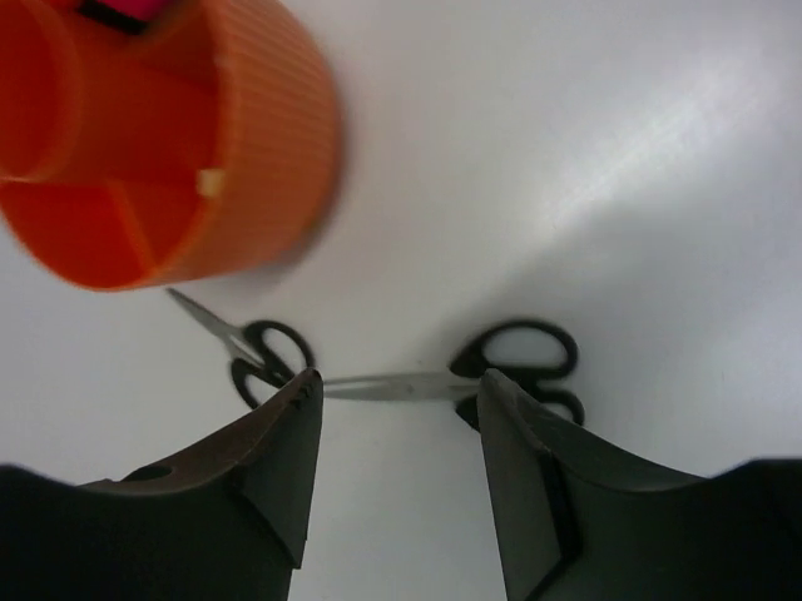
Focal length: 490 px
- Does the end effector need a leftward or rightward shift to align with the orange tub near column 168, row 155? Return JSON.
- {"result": "left"}
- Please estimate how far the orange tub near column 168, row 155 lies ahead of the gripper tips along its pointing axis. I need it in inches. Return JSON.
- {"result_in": 4.1}
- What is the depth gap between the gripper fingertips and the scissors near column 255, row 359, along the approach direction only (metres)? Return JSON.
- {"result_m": 0.090}
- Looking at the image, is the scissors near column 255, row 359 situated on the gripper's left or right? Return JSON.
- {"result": "left"}
